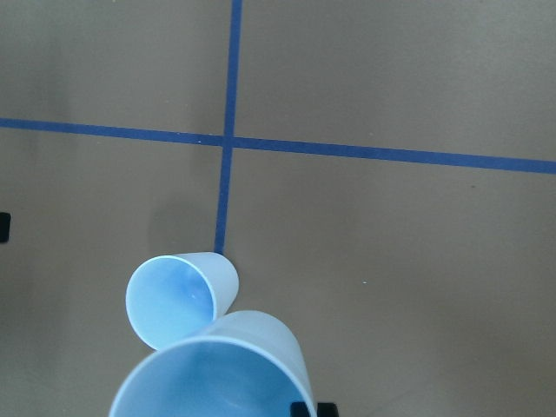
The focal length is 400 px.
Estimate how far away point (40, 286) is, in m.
0.438
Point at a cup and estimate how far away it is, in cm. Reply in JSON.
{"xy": [178, 293], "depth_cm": 37.4}
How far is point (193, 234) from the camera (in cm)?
39.2
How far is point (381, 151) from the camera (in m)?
0.347
